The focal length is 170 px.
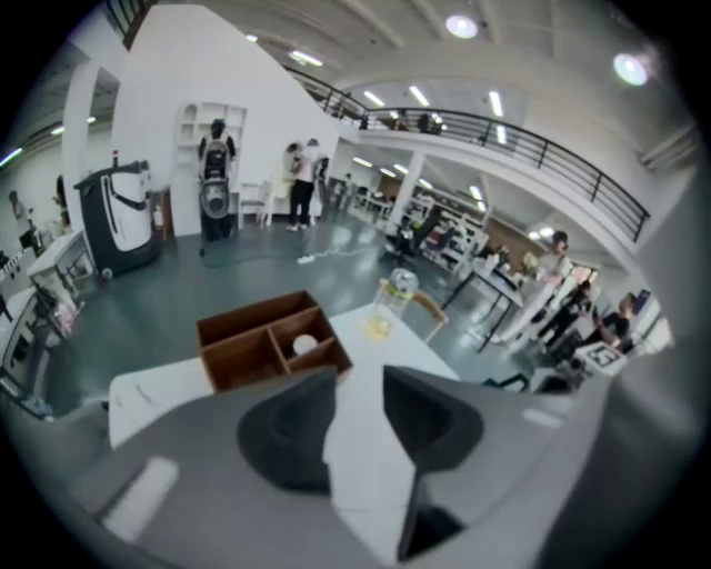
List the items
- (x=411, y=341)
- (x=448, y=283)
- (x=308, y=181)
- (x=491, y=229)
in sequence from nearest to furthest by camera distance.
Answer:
(x=411, y=341), (x=308, y=181), (x=448, y=283), (x=491, y=229)

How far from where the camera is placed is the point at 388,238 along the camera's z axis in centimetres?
263.3

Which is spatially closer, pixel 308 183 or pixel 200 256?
pixel 200 256

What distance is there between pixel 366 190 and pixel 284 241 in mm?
5479

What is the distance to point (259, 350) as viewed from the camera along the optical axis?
0.770 ft

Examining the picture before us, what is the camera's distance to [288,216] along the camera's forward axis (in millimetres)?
3301

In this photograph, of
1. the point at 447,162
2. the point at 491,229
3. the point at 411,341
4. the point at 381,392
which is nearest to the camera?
the point at 381,392

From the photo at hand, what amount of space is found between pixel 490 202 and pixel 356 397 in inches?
273.34

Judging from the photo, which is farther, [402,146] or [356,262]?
[402,146]

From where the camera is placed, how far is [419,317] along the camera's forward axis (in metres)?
1.84

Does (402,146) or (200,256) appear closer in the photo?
(200,256)

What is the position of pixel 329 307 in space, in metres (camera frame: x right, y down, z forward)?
(-0.250, 0.201, 1.543)

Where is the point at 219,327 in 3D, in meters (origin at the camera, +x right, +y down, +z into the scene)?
(-0.222, 0.068, 0.225)

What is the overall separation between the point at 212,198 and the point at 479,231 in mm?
4428

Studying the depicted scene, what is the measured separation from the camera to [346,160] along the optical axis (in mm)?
5185

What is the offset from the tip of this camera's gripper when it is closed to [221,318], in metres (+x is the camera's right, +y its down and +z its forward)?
(-0.219, -0.002, 0.110)

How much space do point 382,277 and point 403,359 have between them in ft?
6.56

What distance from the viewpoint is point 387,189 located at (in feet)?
21.10

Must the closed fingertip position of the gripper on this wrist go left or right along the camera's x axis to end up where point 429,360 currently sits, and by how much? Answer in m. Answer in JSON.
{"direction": "right", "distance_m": 0.185}

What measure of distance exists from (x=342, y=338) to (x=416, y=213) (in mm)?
4266

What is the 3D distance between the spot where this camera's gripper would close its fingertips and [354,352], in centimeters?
26.5

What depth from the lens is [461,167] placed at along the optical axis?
347.9 centimetres

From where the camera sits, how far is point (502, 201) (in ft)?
12.84

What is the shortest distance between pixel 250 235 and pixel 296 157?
1559 millimetres

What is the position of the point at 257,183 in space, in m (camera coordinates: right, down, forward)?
(-1.670, -1.724, 2.334)

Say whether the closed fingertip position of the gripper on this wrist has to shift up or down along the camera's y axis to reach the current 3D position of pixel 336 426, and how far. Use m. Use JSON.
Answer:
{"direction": "down", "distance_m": 0.179}

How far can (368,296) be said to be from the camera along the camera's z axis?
1.87 metres
